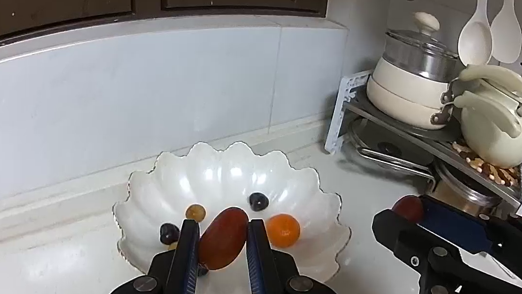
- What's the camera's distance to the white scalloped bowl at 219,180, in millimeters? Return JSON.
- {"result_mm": 457}
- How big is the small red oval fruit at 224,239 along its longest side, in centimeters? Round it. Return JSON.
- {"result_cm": 3}
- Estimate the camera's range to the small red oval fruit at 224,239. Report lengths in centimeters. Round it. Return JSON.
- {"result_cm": 12}
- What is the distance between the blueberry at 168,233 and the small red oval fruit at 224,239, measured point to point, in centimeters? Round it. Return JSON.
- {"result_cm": 26}
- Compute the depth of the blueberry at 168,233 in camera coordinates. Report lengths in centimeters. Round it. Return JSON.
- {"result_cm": 36}
